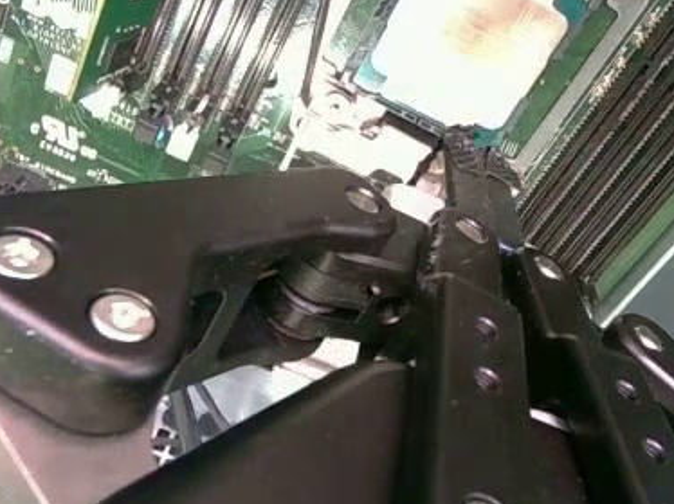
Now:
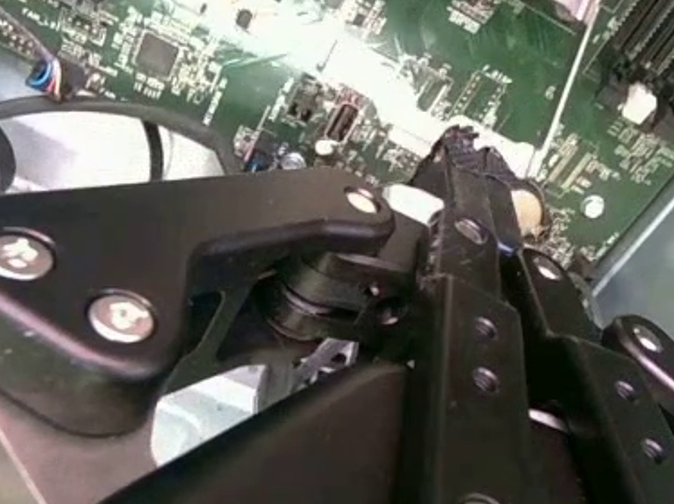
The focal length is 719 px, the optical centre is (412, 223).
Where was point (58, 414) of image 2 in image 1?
on the gripper
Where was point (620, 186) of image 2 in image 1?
hidden
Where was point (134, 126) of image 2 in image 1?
hidden
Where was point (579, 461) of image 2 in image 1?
on the gripper
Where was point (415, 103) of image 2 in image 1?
hidden
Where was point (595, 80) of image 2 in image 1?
hidden
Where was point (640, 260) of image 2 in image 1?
hidden
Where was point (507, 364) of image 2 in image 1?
on the gripper
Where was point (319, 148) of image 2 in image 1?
hidden
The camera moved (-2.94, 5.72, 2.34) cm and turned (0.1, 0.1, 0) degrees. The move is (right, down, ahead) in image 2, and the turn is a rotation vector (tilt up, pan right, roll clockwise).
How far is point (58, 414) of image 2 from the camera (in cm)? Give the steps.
Same point in image 1: it moves with the camera, so can't triangulate
Depth by eye ≈ 6.6 cm
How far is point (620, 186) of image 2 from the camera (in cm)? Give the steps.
Same point in image 1: hidden, so can't triangulate
Depth by eye ≈ 23.8 cm
